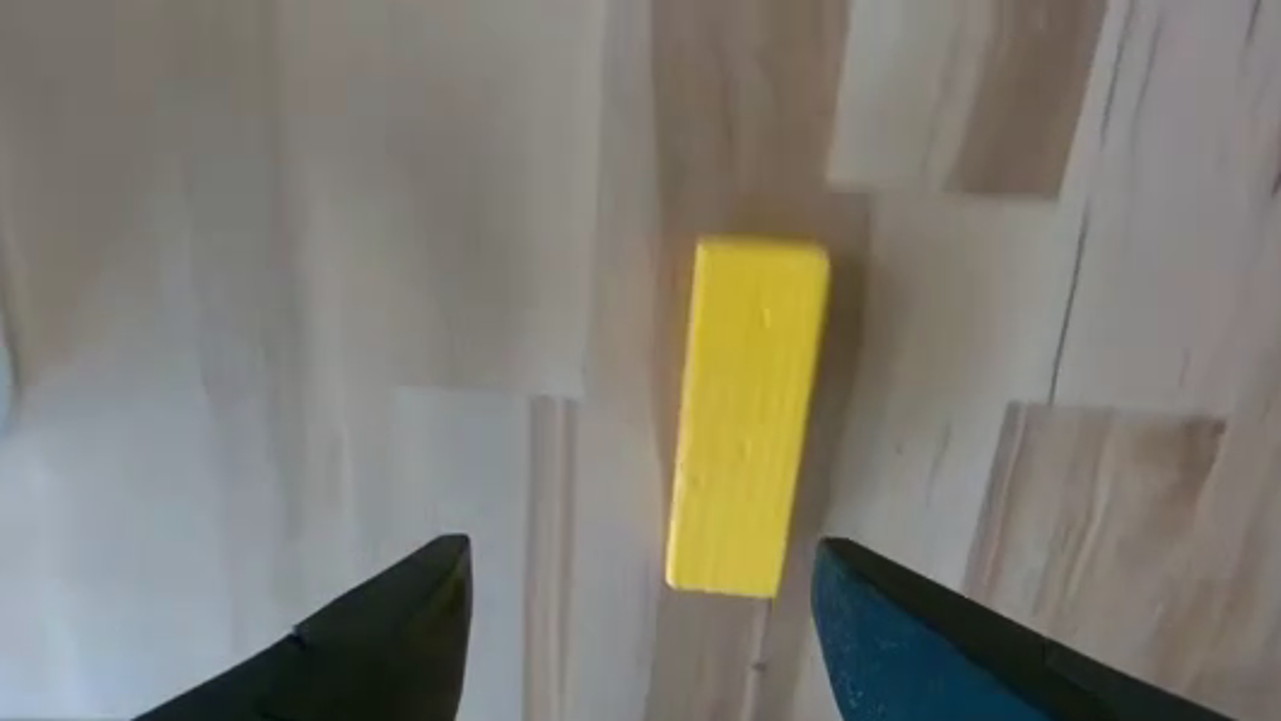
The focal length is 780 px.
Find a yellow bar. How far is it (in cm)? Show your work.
Position in the image: (749, 411)
Opposite edges: (728, 594), (765, 237)
Apparent size = √((765 − 728)² + (594 − 237)²) = 359 px
Physical size ≈ 7.3 cm
Depth = focal length × physical size ÷ apparent size = 780 × 7.3 ÷ 359 = 15.9 cm
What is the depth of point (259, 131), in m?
0.157
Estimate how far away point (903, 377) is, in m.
0.160
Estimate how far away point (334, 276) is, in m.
0.165
